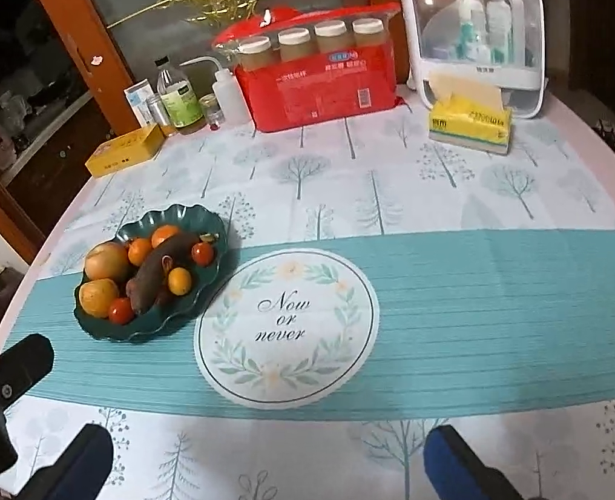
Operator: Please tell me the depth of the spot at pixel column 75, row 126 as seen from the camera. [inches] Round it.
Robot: 64 in
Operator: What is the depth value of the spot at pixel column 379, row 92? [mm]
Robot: 661 mm
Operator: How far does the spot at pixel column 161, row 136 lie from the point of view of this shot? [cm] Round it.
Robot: 82 cm
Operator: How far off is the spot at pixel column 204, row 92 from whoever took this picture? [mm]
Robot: 799 mm
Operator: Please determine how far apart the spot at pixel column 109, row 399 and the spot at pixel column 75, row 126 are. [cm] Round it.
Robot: 183 cm
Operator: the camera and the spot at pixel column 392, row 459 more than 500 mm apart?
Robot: no
